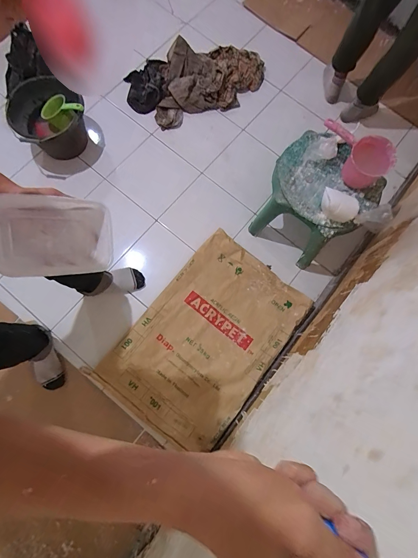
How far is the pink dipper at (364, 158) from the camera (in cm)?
100.7
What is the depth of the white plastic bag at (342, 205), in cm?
100.1
